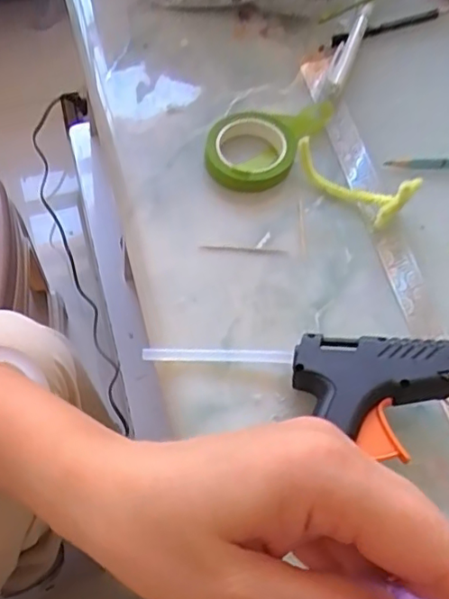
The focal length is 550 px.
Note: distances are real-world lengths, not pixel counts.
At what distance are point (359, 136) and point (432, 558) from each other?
0.38 meters

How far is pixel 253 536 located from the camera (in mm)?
146

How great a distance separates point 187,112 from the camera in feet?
1.57

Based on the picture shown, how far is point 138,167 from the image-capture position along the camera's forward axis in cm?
45.3

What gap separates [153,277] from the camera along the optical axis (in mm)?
395

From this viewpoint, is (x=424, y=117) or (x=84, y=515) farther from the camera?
(x=424, y=117)

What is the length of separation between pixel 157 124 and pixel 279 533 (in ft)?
1.27

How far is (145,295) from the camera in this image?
1.278 ft

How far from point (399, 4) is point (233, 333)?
1.065 feet

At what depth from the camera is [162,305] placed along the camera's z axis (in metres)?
0.39

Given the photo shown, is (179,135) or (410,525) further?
(179,135)

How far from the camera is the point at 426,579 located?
0.15 meters

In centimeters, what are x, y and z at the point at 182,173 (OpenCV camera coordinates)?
(-3.7, -8.5, 44.8)

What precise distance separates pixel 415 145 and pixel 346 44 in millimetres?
107

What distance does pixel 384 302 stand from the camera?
407 millimetres

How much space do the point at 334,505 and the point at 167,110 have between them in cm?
39.6

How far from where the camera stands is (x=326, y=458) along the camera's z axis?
153 mm

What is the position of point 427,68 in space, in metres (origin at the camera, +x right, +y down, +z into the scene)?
(0.144, -0.161, 0.527)

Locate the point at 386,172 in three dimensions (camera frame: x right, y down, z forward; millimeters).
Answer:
(108, -80, 469)

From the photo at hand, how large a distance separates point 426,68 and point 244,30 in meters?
0.15
